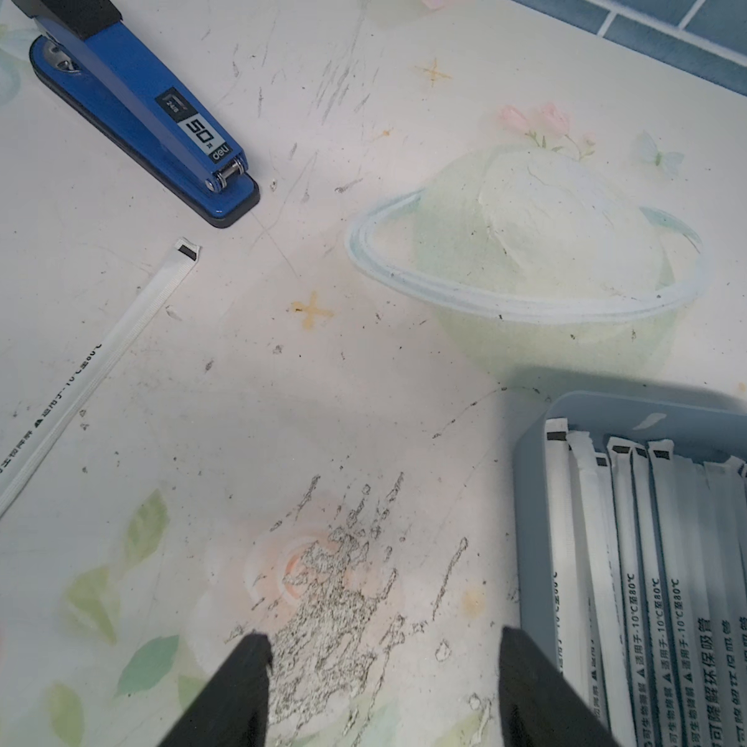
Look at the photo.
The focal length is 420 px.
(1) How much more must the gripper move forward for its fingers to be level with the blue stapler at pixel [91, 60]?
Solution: Estimated 19.9 centimetres.
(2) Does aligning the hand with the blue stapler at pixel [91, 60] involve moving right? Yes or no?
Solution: no
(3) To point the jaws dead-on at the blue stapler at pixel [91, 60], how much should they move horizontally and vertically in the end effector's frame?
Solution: Go 14.7 centimetres to the left and 13.6 centimetres up.
